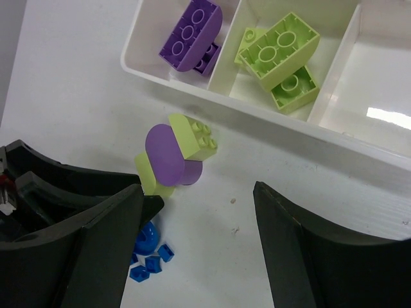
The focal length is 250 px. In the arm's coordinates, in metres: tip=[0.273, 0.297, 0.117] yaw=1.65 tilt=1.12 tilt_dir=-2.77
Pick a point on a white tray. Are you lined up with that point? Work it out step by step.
White tray: at (257, 112)
Spot straight below the gripper: (254, 190)
Gap right in the picture: about 0.029 m
Gap up in the picture: about 0.049 m
Picture right, in the arm's axes = (cos(yaw), sin(yaw)) = (cos(1.65), sin(1.65)) = (-0.079, 0.997)
Picture up, in the arm's axes = (-sin(yaw), cos(yaw)) = (-0.997, -0.079)
Move = gap right * picture right + gap up * picture up = 0.029 * (-0.079, 0.997) + 0.049 * (-0.997, -0.079) = (-0.051, 0.025) m
Target = tip + move = (0.273, 0.297) + (-0.051, 0.025) = (0.222, 0.322) m
Distance to move = sqrt((-0.051)^2 + 0.025^2) = 0.057 m
Lined up (within 0.02 m)? 0.057 >= 0.02, so no
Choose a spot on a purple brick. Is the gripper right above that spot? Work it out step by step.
Purple brick: at (191, 31)
Spot straight below the gripper: (254, 190)
Gap right in the picture: about -0.035 m
Gap up in the picture: about 0.142 m
Picture right, in the arm's axes = (cos(yaw), sin(yaw)) = (cos(1.65), sin(1.65)) = (-0.079, 0.997)
Picture up, in the arm's axes = (-sin(yaw), cos(yaw)) = (-0.997, -0.079)
Move = gap right * picture right + gap up * picture up = -0.035 * (-0.079, 0.997) + 0.142 * (-0.997, -0.079) = (-0.139, -0.046) m
Target = tip + move = (0.273, 0.297) + (-0.139, -0.046) = (0.134, 0.251) m
Distance to move = sqrt((-0.139)^2 + (-0.046)^2) = 0.146 m
Lined up (within 0.02 m)? 0.146 >= 0.02, so no
